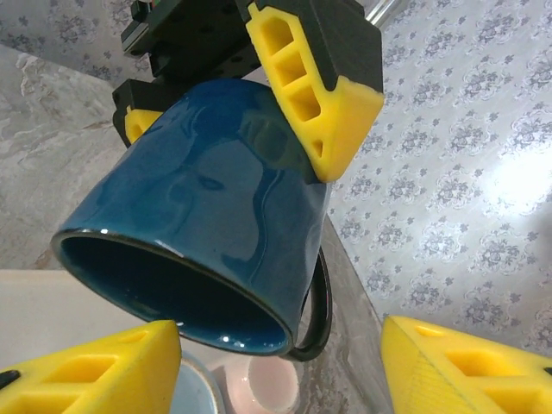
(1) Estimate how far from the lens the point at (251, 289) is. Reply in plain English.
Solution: It's about 9.2 centimetres away.
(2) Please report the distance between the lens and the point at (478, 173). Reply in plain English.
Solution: The camera is 51.4 centimetres from the point at (478, 173).
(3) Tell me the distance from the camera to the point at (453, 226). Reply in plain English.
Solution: Around 53.1 centimetres.
